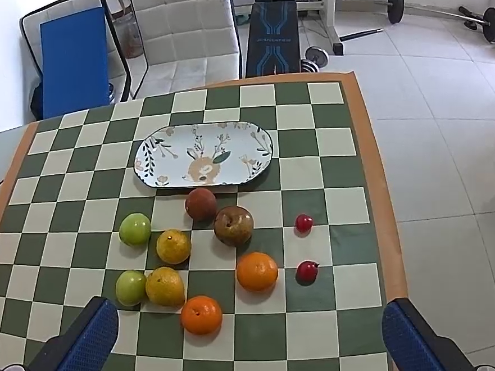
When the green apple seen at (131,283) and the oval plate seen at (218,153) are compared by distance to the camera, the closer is the green apple.
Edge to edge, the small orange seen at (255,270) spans 7 centimeters.
